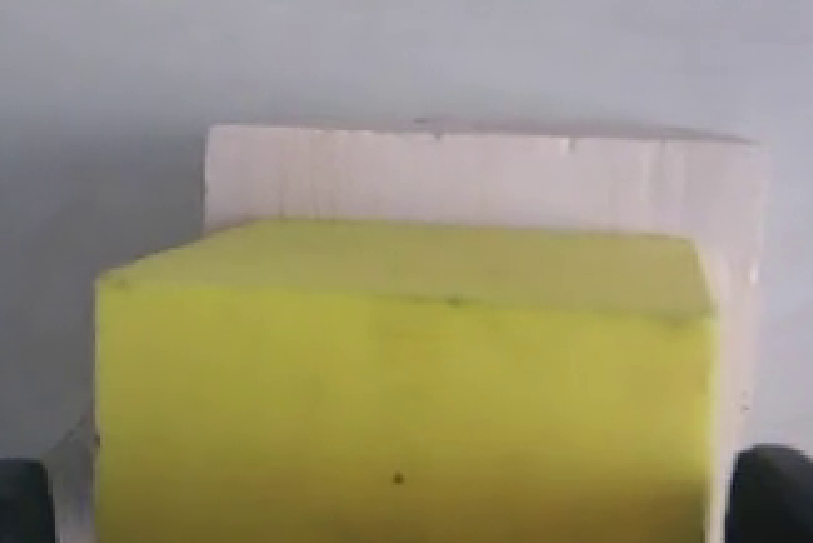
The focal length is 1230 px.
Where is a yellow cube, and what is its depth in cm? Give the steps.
Pixel: (406, 469)
Edges: (99, 535), (705, 540)
Span in pixels = √((705 - 99)² + (540 - 535)²) = 606 px
Actual span ≈ 5.8 cm
Distance from the camera = focal length · actual span / span in pixels = 1230 · 5.8 / 606 = 11.8 cm
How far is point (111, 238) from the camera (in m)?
0.28
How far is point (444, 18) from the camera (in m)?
0.26
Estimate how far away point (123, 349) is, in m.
0.12
